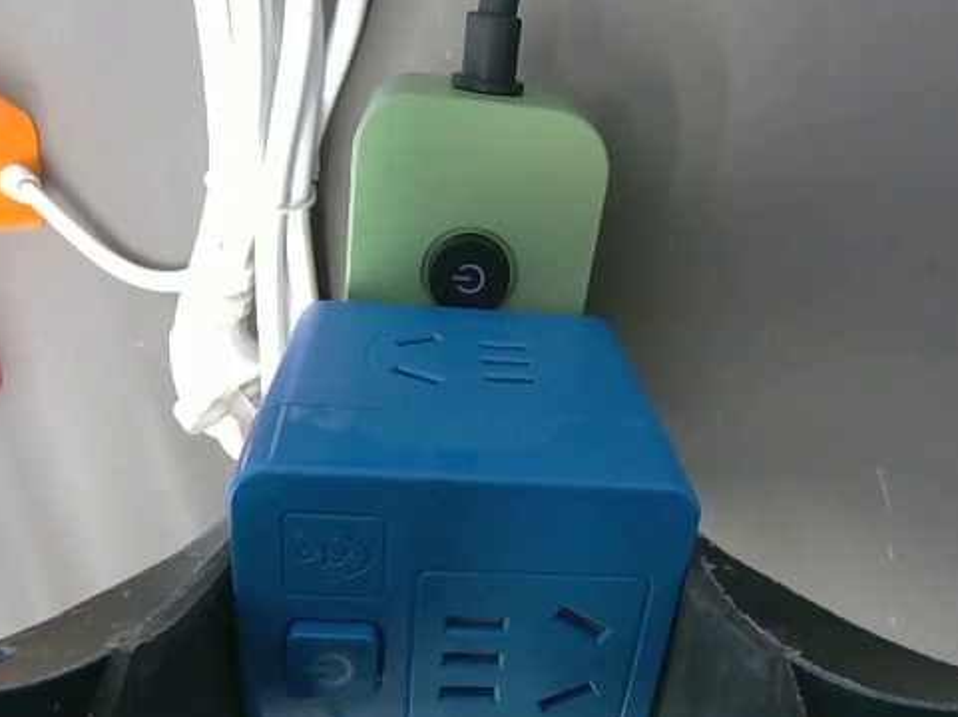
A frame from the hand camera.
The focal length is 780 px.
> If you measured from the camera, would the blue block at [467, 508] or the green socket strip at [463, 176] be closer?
The blue block
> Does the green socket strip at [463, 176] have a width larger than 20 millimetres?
Yes
